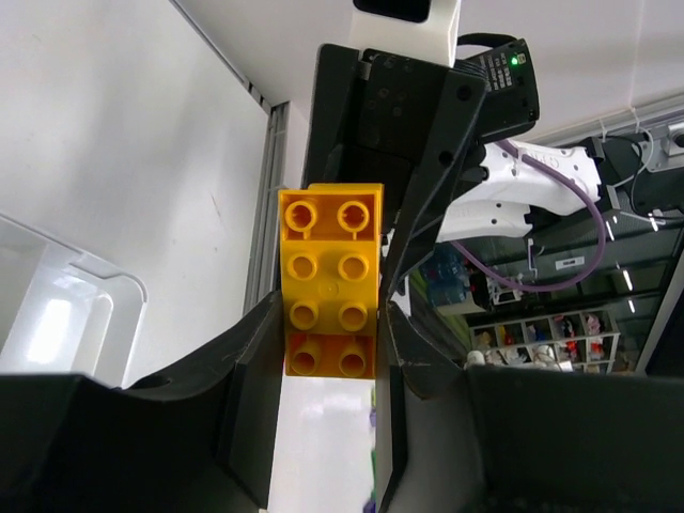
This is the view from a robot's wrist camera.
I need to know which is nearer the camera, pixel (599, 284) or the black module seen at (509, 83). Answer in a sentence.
Looking at pixel (599, 284) and the black module seen at (509, 83), the camera sits closer to the black module seen at (509, 83).
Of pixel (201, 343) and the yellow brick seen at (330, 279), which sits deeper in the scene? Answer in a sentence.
Comparing the yellow brick seen at (330, 279) and pixel (201, 343), the more distant object is pixel (201, 343).
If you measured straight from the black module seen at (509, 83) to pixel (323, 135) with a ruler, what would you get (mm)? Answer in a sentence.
As the crow flies, the black module seen at (509, 83) to pixel (323, 135) is 141 millimetres.
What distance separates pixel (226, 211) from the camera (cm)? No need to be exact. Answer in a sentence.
The range from the camera to pixel (226, 211) is 52 centimetres.
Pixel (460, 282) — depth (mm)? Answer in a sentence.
Pixel (460, 282) is at a depth of 4057 millimetres.
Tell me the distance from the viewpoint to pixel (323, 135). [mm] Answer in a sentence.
In this image, the depth of pixel (323, 135) is roughly 217 millimetres.
